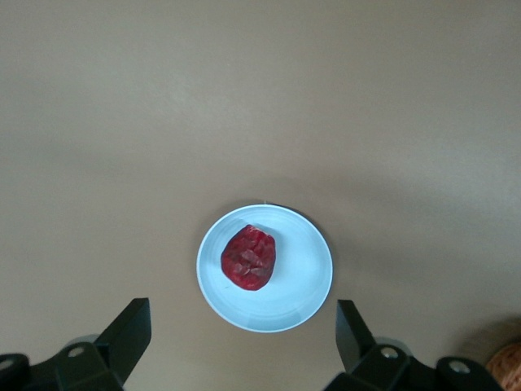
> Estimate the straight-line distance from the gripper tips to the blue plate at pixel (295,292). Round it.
13 inches
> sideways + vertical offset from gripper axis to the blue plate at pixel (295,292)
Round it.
right 2 inches; down 4 inches
